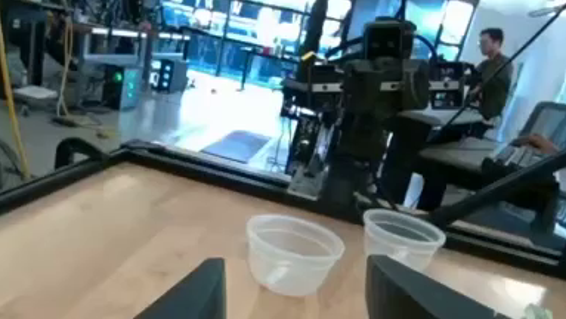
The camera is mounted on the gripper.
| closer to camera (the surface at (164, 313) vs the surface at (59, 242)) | surface at (164, 313) |
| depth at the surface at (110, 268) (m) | 0.460 |
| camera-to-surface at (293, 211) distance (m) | 0.741 |
